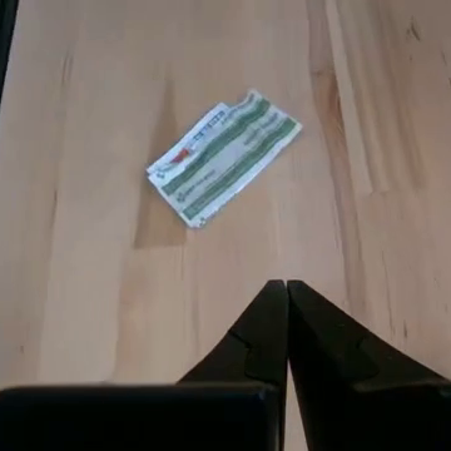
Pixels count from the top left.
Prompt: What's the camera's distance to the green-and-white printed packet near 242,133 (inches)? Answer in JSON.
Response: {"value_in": 9.4}

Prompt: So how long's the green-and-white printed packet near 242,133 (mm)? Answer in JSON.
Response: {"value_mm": 85}

